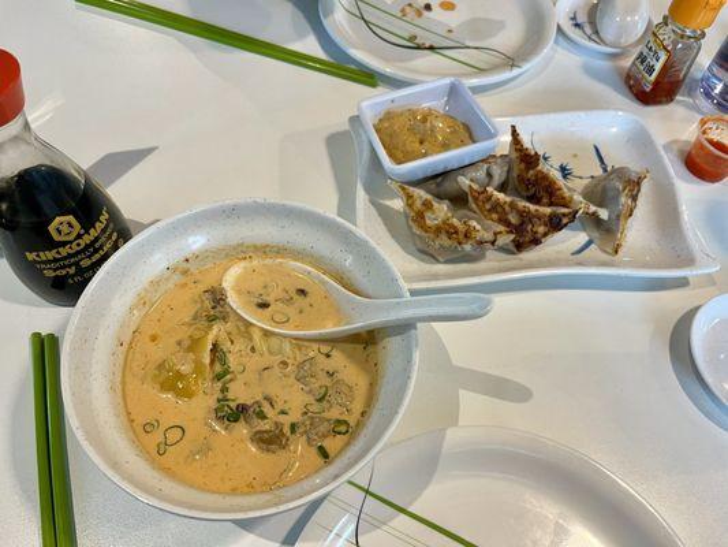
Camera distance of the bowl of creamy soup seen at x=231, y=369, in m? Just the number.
0.446
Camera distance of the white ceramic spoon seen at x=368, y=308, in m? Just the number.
0.449
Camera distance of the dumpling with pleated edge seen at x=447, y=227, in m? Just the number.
0.519
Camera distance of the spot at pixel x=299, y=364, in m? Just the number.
0.449
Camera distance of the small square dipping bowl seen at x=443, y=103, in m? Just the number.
0.606
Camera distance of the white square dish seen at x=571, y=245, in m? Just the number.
0.558
